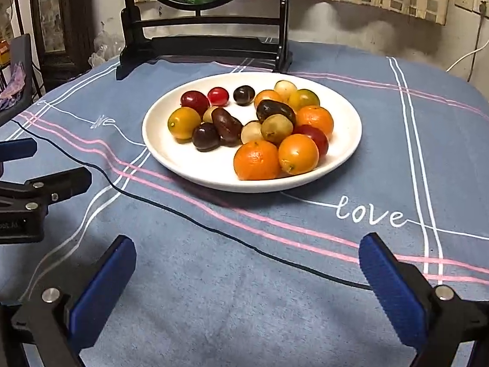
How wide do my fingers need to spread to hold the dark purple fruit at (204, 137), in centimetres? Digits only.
3.0
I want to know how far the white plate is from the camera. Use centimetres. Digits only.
29.7
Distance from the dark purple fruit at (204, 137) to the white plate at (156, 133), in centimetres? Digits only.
6.1
